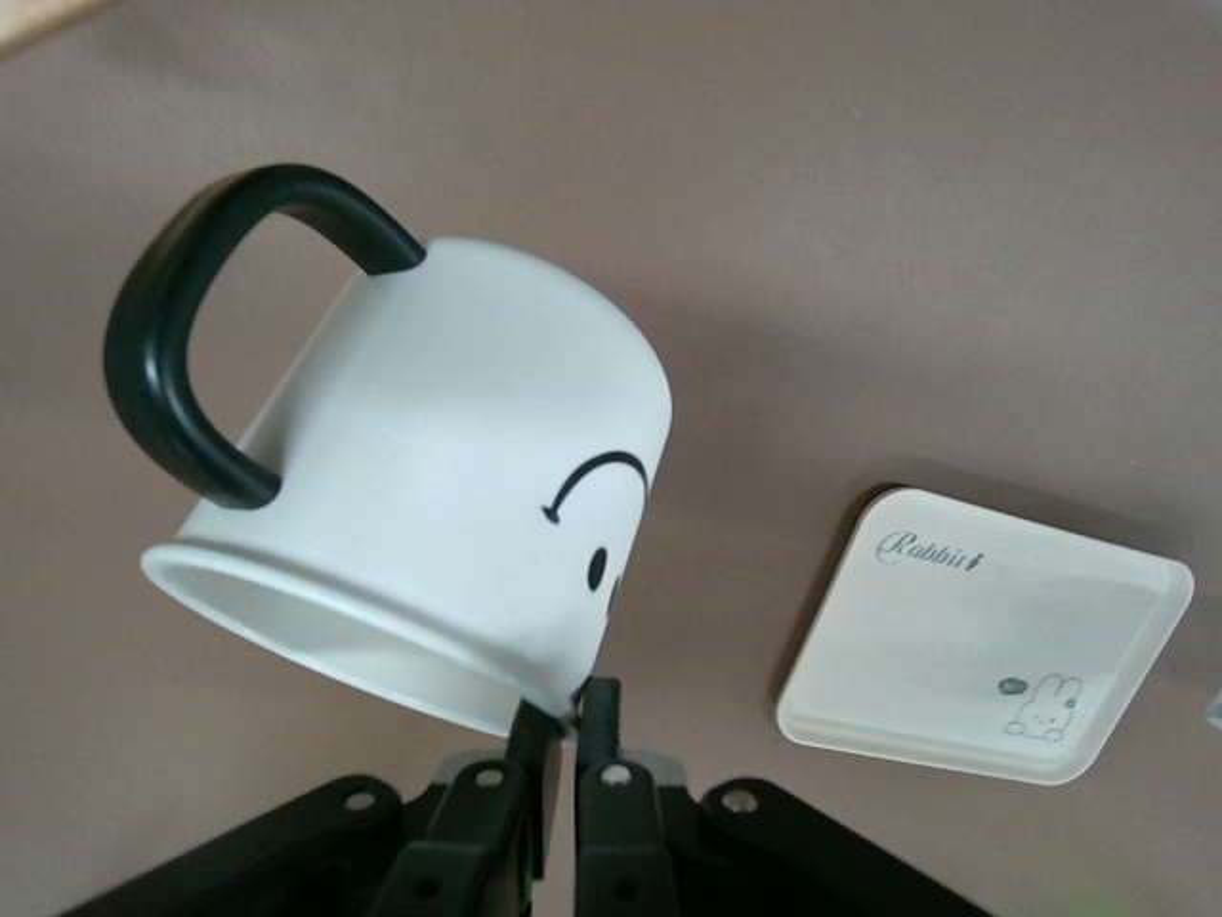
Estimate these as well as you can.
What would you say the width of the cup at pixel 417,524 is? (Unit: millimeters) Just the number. 99
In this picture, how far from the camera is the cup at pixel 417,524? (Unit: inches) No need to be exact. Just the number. 5
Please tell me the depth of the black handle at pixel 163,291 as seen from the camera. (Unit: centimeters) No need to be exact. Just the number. 10
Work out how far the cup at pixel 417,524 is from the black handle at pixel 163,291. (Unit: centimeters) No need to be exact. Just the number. 5
